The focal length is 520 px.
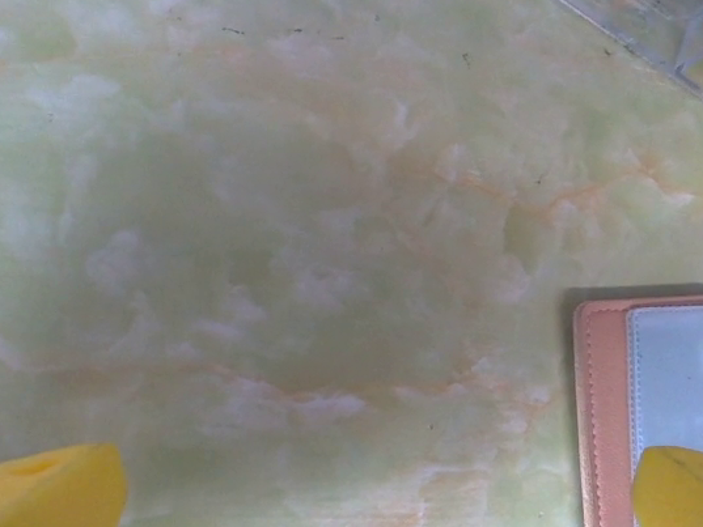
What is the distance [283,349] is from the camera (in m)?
0.131

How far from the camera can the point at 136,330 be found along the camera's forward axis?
123 mm

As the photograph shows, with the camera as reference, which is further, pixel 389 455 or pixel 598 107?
pixel 598 107

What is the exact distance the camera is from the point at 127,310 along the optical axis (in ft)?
0.405

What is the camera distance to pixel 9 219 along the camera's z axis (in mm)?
119

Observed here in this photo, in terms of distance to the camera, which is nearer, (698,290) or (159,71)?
(159,71)

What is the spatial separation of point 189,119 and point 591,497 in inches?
6.10

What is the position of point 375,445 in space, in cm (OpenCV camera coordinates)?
(0.6, 4.8, 13.5)

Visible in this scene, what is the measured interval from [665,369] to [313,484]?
0.110m

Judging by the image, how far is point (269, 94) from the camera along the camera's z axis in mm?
138

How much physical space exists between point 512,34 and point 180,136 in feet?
0.344

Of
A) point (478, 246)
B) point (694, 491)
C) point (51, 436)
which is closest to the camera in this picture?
point (694, 491)

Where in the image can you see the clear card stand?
[647, 17]

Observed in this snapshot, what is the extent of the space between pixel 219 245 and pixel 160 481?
0.191 ft

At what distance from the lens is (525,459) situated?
14.5cm

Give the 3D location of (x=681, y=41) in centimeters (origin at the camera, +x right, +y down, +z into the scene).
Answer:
(11.6, -7.8, 17.7)

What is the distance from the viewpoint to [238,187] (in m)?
0.133

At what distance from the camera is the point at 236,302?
13.0 centimetres
